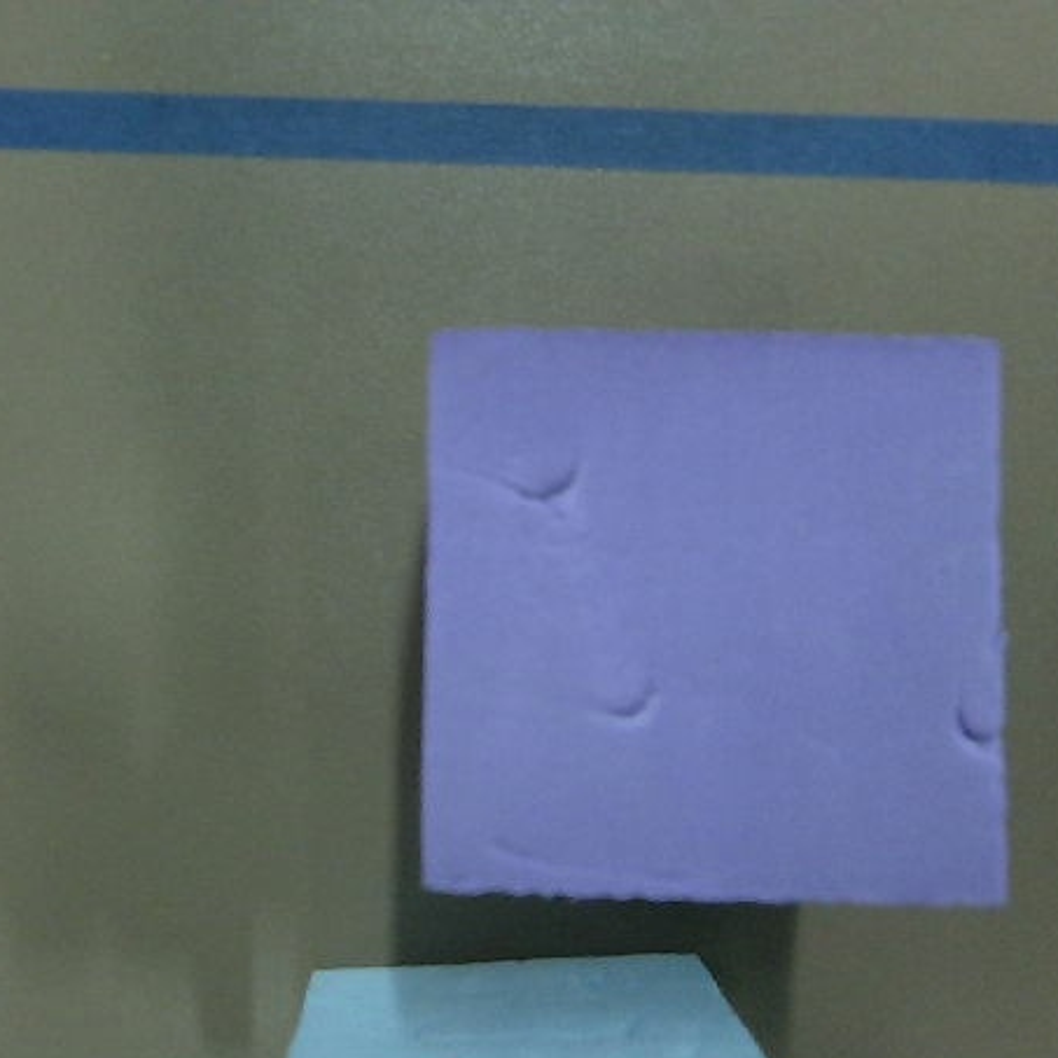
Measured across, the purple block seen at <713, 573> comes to 6.0 centimetres.
